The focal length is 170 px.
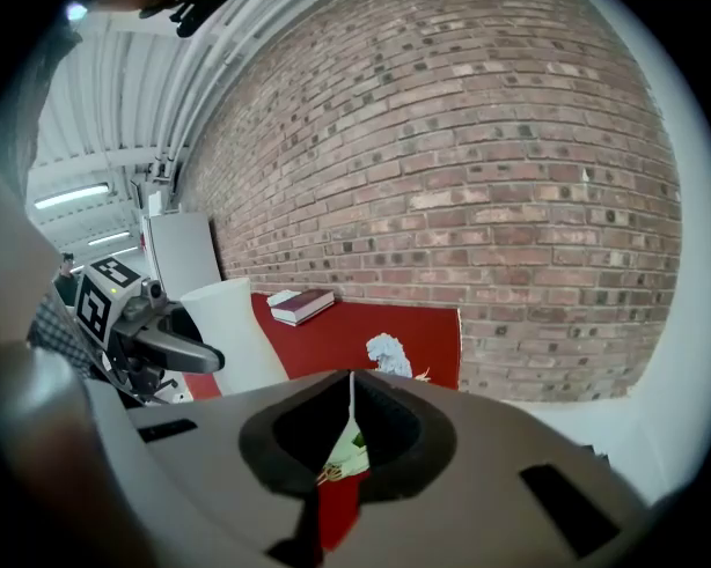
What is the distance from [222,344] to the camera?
14.3cm

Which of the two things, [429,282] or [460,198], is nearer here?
[460,198]

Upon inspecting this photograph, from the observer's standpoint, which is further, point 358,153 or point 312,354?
point 358,153

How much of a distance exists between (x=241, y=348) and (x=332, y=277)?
0.596 meters

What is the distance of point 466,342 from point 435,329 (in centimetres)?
19.9

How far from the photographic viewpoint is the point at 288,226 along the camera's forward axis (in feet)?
2.583

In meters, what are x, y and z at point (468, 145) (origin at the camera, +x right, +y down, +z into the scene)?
(0.312, -0.382, 0.361)

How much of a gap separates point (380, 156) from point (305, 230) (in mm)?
432

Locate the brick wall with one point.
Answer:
[501, 166]

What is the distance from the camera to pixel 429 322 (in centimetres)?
48.4

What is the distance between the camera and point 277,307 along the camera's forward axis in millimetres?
618

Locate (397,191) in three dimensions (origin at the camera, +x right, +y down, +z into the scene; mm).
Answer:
(133, -290, 505)

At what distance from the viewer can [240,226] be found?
1.028 m

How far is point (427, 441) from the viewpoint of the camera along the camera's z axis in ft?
0.136

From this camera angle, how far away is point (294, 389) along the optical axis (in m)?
0.073

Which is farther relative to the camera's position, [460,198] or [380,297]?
[380,297]

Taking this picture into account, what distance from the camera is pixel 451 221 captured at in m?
0.457

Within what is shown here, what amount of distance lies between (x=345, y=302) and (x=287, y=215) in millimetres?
495
